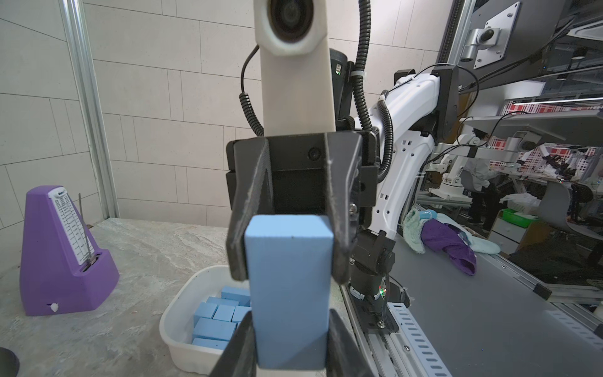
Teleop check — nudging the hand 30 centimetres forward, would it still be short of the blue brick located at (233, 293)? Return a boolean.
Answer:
false
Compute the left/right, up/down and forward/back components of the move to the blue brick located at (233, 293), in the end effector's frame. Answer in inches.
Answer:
The gripper should go 4.3 inches left, 9.3 inches down and 8.2 inches forward.
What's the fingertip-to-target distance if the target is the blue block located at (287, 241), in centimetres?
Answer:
It's 4.6 centimetres.
